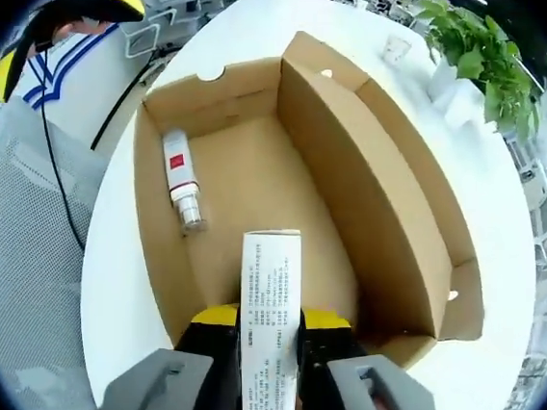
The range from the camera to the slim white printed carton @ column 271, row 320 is 8.3 cm.
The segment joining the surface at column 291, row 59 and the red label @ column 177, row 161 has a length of 16.3 cm.
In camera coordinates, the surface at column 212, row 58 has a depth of 31.6 cm.
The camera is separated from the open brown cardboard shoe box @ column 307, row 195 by 21.1 cm.
